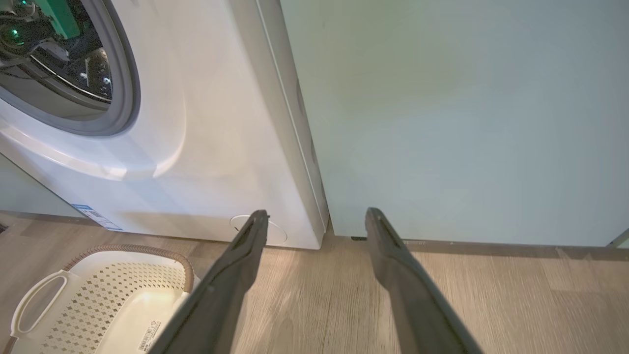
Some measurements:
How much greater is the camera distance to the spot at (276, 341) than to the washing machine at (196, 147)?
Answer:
about 0.092 metres
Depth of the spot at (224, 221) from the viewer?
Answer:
about 0.462 metres
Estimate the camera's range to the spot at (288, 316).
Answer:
about 0.430 metres
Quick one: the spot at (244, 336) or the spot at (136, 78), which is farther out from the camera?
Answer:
the spot at (244, 336)
